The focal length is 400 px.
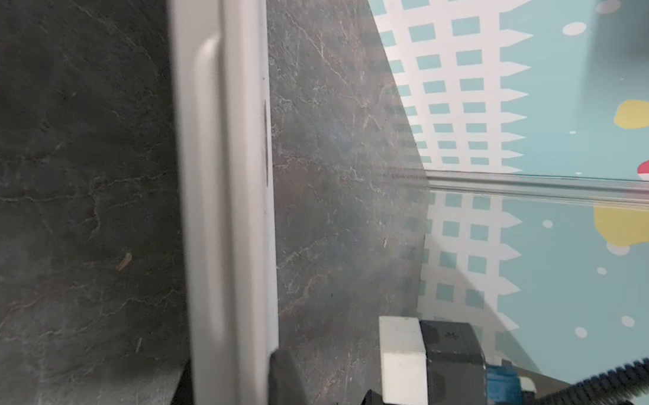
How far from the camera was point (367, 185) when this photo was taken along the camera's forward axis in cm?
49.5

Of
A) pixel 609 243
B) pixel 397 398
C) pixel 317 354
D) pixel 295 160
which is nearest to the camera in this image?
pixel 397 398

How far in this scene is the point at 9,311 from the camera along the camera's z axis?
120mm

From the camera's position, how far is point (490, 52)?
572 millimetres

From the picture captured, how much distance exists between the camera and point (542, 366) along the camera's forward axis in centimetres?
78.8

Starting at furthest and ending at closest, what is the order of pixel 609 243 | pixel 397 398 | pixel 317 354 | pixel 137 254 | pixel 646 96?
pixel 609 243 > pixel 646 96 > pixel 317 354 > pixel 397 398 > pixel 137 254

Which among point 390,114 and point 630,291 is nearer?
point 390,114

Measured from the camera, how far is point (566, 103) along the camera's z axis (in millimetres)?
651

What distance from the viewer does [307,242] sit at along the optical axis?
346 millimetres

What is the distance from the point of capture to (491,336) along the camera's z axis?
2.702 ft

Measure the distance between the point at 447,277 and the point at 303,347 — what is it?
1.911 ft

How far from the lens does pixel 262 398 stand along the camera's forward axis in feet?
0.208

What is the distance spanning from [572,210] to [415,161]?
320 mm

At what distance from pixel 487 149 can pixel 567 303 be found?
272 millimetres

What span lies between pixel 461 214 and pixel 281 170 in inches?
27.14

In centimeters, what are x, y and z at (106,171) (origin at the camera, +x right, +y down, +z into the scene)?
(-9.0, -1.1, 15.0)

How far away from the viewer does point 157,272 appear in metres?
0.184

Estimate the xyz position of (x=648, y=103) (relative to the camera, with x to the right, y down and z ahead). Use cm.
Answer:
(41.8, -12.9, 62.8)

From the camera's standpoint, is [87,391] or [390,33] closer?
[87,391]

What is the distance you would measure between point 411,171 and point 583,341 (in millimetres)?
373

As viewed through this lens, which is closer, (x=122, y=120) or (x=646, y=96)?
(x=122, y=120)

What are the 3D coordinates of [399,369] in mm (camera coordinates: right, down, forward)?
(33, 74, 215)

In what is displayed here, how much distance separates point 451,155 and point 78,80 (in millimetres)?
800
